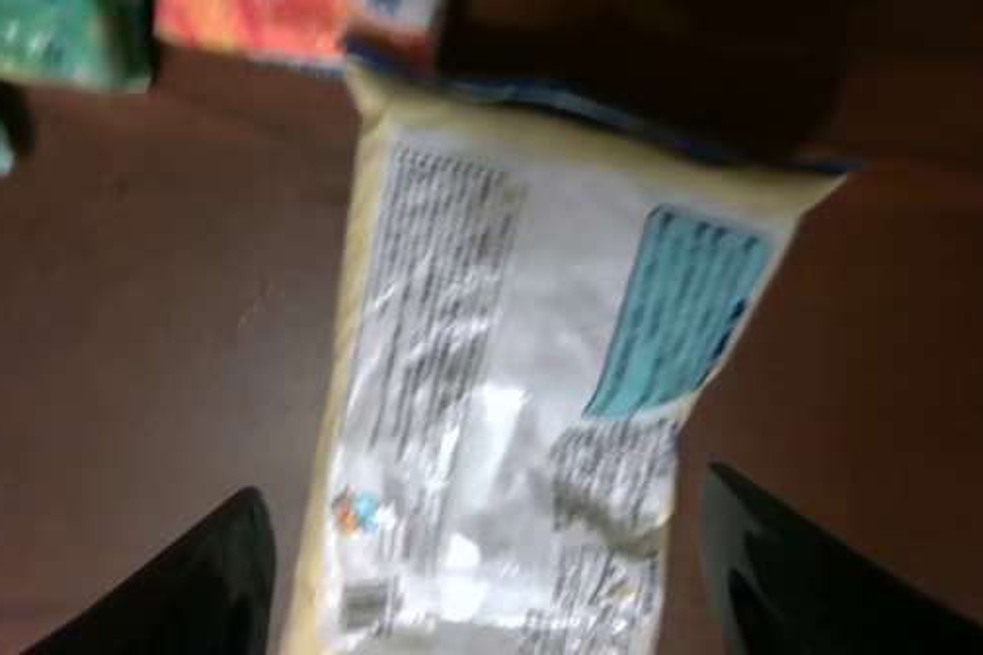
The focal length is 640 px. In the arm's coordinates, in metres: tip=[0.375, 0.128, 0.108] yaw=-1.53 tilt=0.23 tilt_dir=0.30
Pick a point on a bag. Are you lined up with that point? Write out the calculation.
Bag: pixel (529, 344)
Where the gripper would land: (484, 374)
Gap right in the picture ≈ 0.011 m
Gap up in the picture ≈ 0.010 m
Picture right, in the arm's axes = (cos(yaw), sin(yaw)) = (cos(-1.53), sin(-1.53)) = (0.041, -0.999)
Picture up, in the arm's axes = (-sin(yaw), cos(yaw)) = (0.999, 0.041)
Move = gap right × picture right + gap up × picture up = 0.011 × (0.041, -0.999) + 0.010 × (0.999, 0.041) = (0.010, -0.011) m
Goal = tip + move = (0.375, 0.128) + (0.010, -0.011) = (0.385, 0.117) m
Length of the move = √(0.010² + (-0.011)²) = 0.015 m
Lined up (within 0.02 m)? 0.015 < 0.02, so yes
